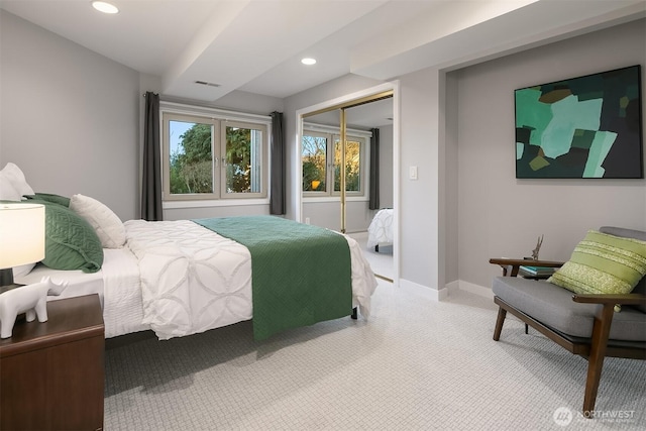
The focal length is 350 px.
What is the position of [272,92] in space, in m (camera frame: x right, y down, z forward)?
(-0.76, -1.83, 5.16)

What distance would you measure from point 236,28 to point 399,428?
2756 mm

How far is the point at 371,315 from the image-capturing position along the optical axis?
300 cm

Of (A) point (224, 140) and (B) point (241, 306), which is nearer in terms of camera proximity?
(B) point (241, 306)

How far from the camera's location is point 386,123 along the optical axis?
4.02 metres

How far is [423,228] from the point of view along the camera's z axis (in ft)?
11.5

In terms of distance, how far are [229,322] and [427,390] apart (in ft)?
3.93

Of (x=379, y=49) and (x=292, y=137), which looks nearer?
(x=379, y=49)

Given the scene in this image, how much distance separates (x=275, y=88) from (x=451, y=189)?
288cm

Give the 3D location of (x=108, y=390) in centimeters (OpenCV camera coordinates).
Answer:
(-117, 96, 191)

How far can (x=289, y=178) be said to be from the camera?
5441mm

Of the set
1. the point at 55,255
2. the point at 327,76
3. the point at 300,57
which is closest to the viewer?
the point at 55,255

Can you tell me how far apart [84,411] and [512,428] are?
71.2 inches

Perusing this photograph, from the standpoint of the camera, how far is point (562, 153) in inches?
110

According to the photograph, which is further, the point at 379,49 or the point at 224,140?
the point at 224,140

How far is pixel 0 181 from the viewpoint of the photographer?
1880 millimetres

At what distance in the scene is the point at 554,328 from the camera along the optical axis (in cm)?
190

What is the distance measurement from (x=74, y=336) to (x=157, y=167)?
11.1 feet

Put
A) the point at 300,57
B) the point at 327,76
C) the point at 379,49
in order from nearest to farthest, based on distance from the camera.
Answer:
1. the point at 379,49
2. the point at 300,57
3. the point at 327,76

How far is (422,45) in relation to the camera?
2701mm

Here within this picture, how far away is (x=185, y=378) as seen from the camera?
205 cm

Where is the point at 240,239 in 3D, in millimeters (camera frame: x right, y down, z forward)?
(-580, 171, 2453)

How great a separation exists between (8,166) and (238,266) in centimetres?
160
